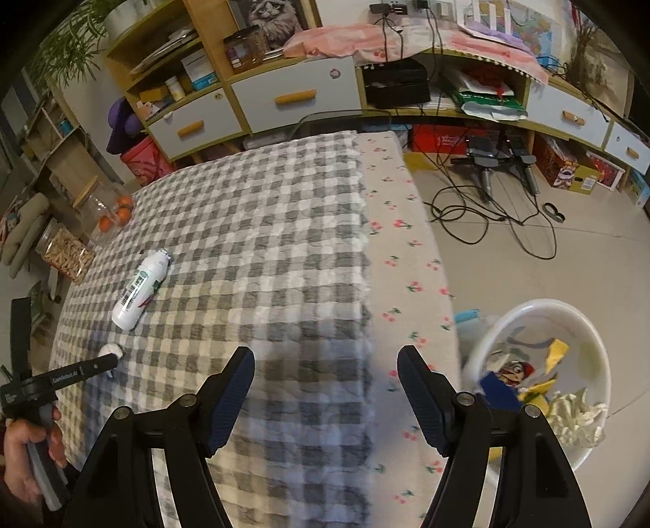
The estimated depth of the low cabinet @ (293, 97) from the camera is 0.561 m.
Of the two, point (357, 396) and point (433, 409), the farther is point (357, 396).
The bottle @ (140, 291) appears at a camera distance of 0.240 m.
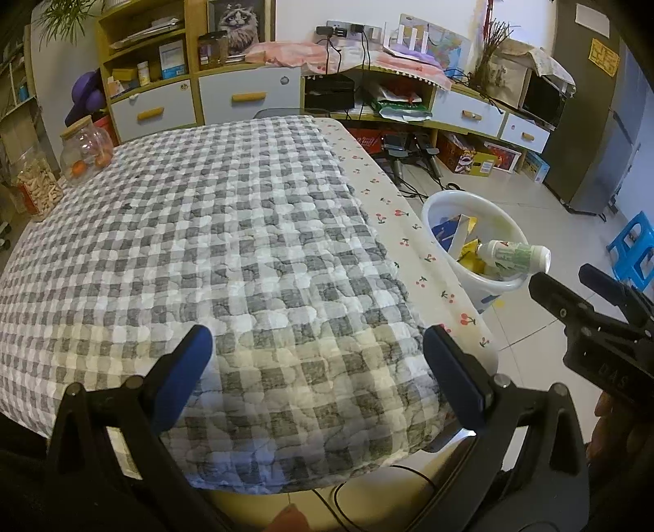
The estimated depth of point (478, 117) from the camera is 0.863 m.
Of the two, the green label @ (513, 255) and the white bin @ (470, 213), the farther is the white bin.
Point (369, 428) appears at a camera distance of 0.136 m.
